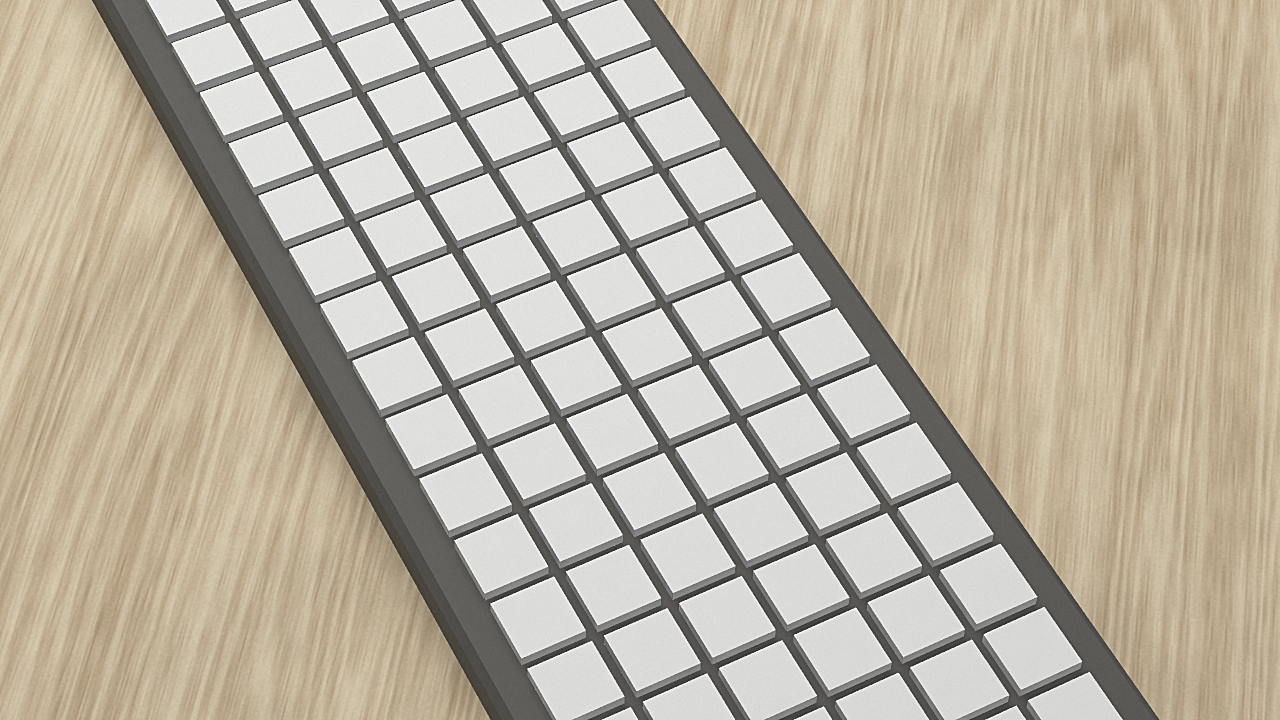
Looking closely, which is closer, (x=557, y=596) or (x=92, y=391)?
(x=557, y=596)

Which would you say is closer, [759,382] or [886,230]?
[759,382]

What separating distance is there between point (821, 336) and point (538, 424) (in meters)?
0.072

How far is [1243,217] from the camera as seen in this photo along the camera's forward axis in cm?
77.6

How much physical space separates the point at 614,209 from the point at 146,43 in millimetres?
134

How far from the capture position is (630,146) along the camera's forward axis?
0.765 metres

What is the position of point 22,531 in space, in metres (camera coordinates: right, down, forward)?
(-0.145, 0.040, 0.714)

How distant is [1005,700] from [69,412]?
23.6cm

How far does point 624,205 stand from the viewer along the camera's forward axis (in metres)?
0.753

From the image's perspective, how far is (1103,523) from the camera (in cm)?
71.9

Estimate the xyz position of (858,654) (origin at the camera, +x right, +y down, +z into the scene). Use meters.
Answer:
(0.049, 0.066, 0.677)

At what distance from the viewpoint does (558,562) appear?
0.693m

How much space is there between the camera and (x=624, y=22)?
0.790 m

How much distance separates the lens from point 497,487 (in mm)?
703

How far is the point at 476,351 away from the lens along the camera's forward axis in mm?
726

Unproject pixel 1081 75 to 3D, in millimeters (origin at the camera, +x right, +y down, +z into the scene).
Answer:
(117, -75, 804)

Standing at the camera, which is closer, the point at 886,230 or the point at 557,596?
the point at 557,596

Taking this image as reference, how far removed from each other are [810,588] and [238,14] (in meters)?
0.227

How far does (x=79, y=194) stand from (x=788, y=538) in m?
0.211

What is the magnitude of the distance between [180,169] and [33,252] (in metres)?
0.044

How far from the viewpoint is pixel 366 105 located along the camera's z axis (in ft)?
2.545
